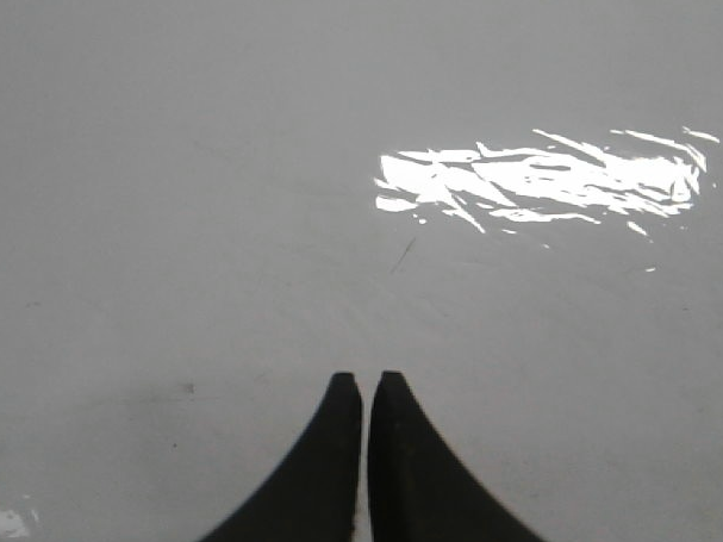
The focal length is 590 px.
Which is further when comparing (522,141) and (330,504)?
(522,141)

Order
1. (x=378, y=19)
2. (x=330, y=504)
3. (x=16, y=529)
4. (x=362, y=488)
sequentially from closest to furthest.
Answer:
(x=330, y=504) < (x=362, y=488) < (x=16, y=529) < (x=378, y=19)

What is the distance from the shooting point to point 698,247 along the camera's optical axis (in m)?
0.217

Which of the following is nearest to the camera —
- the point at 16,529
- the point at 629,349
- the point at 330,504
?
the point at 330,504

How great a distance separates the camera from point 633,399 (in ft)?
0.645

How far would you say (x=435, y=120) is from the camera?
236 millimetres

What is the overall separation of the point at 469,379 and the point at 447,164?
0.275 feet

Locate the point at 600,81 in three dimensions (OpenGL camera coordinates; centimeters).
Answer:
(10.0, 7.9, -24.4)

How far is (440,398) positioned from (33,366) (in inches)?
5.25

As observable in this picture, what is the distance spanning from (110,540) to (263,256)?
0.099m

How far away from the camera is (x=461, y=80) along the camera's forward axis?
9.60 inches

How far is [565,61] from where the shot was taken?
9.75 inches

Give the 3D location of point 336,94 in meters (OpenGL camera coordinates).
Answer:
(-0.010, 0.073, -0.240)

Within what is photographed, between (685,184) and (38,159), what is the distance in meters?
0.247

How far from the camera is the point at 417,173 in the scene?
22.7cm

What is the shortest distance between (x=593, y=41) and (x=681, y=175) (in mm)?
71

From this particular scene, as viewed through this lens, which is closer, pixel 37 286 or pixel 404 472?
pixel 404 472

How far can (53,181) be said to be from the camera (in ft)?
0.722

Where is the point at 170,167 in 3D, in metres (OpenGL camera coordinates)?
(-0.073, 0.040, -0.224)

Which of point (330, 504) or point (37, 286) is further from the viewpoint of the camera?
point (37, 286)

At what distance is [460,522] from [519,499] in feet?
0.422

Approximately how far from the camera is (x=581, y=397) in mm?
196

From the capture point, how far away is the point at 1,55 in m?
0.242
